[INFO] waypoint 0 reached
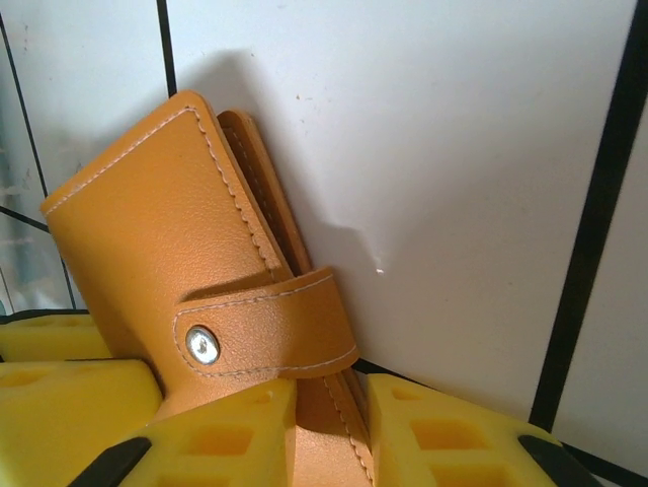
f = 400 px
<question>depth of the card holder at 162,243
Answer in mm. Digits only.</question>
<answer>95</answer>
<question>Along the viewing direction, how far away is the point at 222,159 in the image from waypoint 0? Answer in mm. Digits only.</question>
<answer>82</answer>
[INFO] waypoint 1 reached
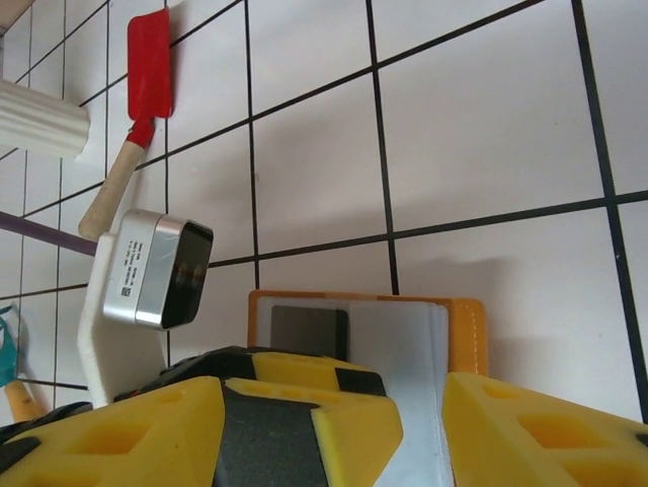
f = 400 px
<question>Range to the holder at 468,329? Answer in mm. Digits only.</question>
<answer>177</answer>
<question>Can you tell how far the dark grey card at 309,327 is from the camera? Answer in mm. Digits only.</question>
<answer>229</answer>
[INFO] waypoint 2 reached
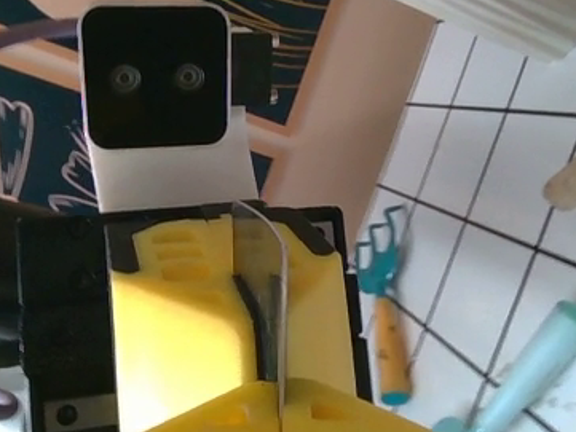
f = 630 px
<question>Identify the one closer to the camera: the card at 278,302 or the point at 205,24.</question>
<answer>card at 278,302</answer>
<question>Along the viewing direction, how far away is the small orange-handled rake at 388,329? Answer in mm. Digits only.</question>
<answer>593</answer>
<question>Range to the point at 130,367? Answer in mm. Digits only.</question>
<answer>126</answer>
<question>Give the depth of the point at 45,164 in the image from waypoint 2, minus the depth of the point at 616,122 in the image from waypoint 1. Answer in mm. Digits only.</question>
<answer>561</answer>
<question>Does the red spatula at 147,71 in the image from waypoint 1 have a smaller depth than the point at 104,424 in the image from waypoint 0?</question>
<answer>nope</answer>
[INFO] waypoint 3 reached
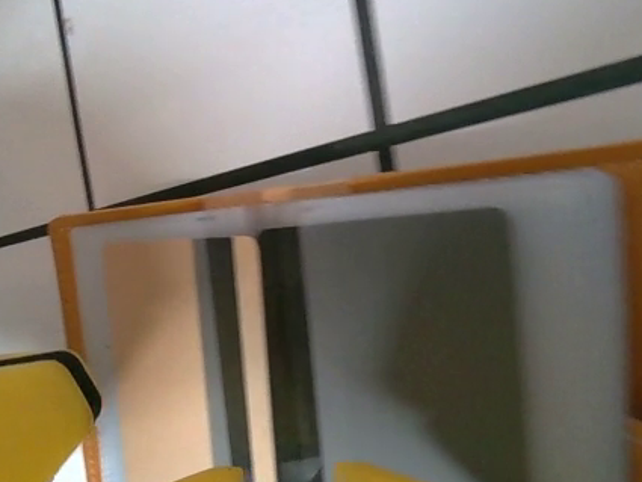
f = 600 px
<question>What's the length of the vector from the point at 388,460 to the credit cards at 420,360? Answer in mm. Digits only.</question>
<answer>21</answer>
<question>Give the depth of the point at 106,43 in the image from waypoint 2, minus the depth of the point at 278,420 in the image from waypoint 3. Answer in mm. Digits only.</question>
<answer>47</answer>
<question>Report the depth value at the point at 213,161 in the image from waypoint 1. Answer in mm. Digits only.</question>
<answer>305</answer>
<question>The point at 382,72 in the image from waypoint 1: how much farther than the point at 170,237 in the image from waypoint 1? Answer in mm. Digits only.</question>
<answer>88</answer>
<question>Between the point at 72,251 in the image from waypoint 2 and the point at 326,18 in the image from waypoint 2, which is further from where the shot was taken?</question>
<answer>point at 326,18 in the image from waypoint 2</answer>
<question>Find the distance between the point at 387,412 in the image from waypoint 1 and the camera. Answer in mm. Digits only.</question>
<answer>142</answer>
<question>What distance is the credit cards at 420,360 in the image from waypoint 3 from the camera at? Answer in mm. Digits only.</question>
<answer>100</answer>
